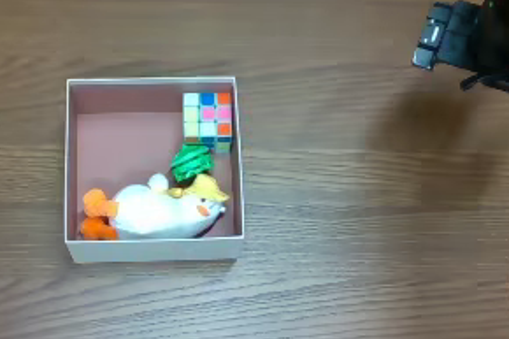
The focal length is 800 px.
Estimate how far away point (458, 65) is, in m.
0.784
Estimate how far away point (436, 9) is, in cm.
82.0
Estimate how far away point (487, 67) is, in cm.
77.3
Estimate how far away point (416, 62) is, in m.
0.817
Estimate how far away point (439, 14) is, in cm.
81.8
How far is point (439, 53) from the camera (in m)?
0.789
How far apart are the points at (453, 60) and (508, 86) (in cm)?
5.9
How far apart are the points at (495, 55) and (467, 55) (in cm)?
4.6
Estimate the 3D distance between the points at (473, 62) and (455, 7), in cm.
5.9
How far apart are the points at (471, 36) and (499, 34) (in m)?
0.062
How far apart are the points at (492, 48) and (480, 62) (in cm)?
3.5
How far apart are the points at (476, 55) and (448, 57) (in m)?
0.029
